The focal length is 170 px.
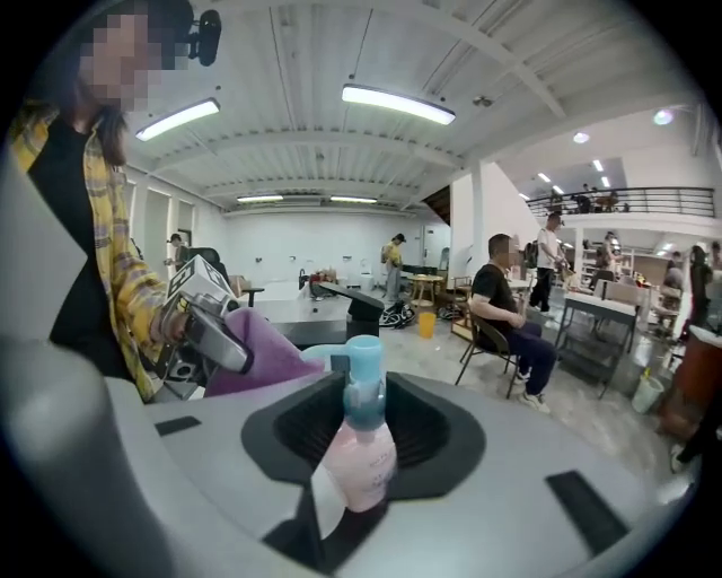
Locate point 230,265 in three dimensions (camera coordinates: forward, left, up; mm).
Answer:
(4801, 4493, 812)

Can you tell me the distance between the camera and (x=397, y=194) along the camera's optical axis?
4.133m

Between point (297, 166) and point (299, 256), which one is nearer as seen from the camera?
point (297, 166)

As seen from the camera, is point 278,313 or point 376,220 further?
point 376,220

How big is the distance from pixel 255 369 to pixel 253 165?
419.4 cm

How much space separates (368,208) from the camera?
16.584ft

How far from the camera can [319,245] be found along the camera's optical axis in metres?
5.287

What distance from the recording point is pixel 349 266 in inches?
219.25

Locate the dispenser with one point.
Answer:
(362, 446)

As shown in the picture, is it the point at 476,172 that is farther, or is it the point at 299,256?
the point at 299,256

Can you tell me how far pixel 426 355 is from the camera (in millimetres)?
1739

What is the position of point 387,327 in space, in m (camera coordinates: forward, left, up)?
(2.507, -0.337, -0.569)

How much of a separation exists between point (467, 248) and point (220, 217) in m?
6.987

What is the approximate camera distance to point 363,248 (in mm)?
5534

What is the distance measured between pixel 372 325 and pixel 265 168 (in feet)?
13.942

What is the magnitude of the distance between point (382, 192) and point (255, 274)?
465.2 cm

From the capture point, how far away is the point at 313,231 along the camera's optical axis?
5166 millimetres

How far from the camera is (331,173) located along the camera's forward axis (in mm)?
3366
